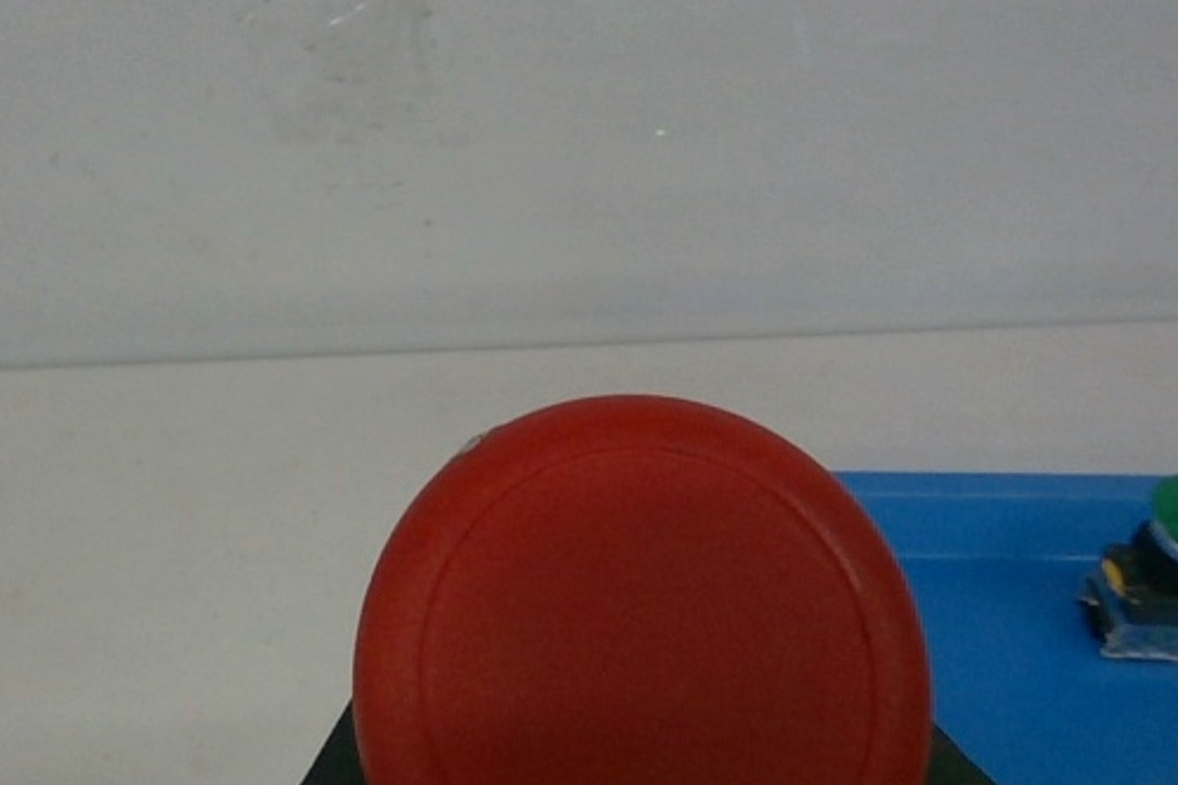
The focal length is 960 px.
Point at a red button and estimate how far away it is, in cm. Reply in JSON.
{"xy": [642, 677], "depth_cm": 6.3}
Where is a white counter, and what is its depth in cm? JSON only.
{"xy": [48, 566], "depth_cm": 42.2}
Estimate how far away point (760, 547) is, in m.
0.065
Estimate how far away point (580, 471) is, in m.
0.067
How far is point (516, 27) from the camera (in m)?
0.472
